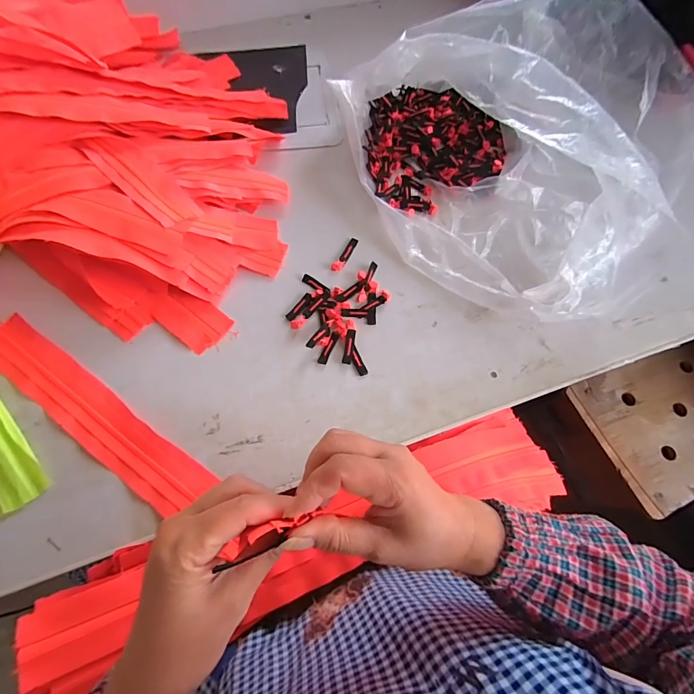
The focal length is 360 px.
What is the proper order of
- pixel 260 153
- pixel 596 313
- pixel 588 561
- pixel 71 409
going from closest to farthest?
pixel 588 561, pixel 71 409, pixel 596 313, pixel 260 153

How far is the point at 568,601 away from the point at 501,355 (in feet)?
0.949

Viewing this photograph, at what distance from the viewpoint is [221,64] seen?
68.5 cm

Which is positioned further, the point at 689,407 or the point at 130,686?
the point at 689,407

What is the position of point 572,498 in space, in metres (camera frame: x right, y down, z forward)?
(0.499, 0.335, 0.795)

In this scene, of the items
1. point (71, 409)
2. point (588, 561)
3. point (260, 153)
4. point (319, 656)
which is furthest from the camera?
point (260, 153)

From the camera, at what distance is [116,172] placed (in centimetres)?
48.0

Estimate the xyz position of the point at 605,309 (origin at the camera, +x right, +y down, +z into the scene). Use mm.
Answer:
(360, -52, 501)

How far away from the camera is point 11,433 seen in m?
0.415

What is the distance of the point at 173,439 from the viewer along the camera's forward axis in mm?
425

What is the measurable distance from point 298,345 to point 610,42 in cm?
71.3

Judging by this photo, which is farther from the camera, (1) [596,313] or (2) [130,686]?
(1) [596,313]

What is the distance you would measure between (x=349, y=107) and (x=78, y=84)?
14.93 inches

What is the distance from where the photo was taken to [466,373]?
46.6 centimetres

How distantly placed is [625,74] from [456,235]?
44.9 cm

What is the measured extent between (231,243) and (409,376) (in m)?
0.307

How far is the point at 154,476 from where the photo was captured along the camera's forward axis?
1.349 feet

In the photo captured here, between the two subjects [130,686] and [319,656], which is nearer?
[130,686]

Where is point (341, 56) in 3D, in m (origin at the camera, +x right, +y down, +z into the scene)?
(-0.011, -0.575, 0.712)

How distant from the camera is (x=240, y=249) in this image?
51.0cm

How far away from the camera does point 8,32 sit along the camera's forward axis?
499 mm

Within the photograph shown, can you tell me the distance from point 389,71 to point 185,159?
0.342m

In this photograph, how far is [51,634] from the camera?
35.1 cm
